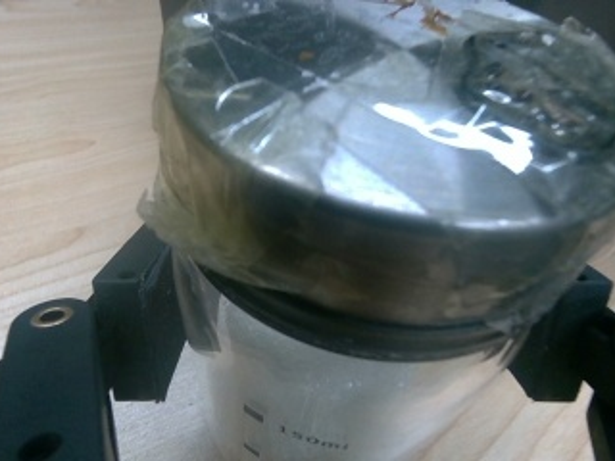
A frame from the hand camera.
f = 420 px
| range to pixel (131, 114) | 18.9cm |
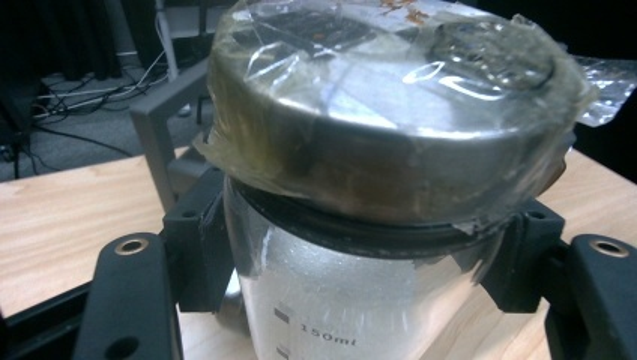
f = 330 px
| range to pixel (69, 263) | 25.1cm |
